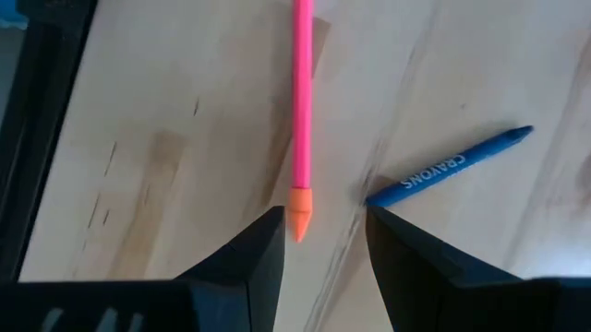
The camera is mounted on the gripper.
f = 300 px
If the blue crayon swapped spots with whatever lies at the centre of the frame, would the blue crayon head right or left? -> left
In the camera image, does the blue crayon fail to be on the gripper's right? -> no
